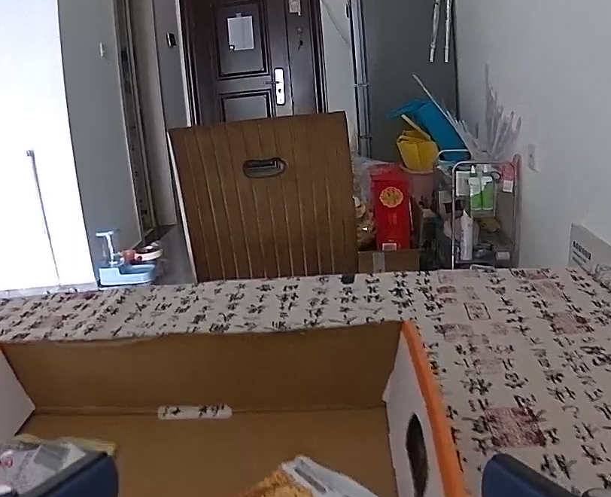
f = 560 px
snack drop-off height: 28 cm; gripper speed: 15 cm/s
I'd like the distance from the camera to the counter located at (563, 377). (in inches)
16

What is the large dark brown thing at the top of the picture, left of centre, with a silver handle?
A door

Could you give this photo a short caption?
Open cardboard box on a patterned tablecloth

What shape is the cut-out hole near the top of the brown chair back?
A rounded oblong

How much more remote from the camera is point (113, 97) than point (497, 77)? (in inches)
42

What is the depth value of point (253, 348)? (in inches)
15

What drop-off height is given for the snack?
28 cm

